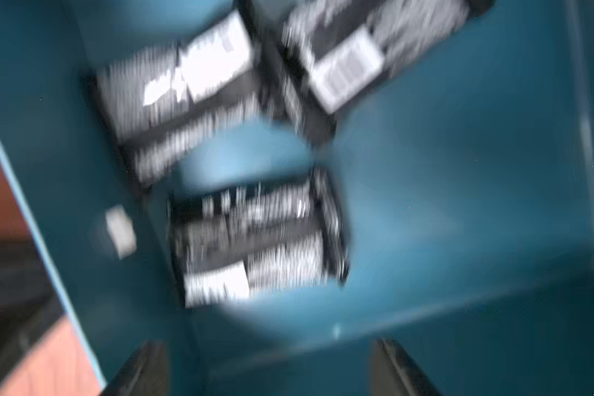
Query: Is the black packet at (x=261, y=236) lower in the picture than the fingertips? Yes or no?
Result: no
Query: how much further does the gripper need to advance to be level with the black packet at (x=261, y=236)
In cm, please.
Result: 6.1 cm
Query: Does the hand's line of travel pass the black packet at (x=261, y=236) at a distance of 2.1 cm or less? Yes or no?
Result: yes
